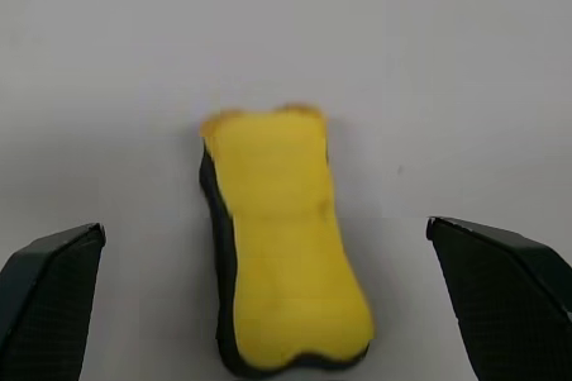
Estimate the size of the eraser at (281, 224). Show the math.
Real span ≈ 7.5 cm
Endpoints: (268, 111), (299, 365)
Apparent span = √((299 − 268)² + (365 − 111)²) = 256 px
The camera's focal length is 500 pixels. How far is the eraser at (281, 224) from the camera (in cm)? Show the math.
Depth = focal length × real span ÷ apparent span = 500 × 7.5 ÷ 256 = 14.6 cm
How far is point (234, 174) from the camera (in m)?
0.15
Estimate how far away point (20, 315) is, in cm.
6.6
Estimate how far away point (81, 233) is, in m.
0.09
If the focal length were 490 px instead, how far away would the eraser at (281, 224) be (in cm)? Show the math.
Depth = focal length × real span ÷ apparent span = 490 × 7.5 ÷ 256 = 14.4 cm
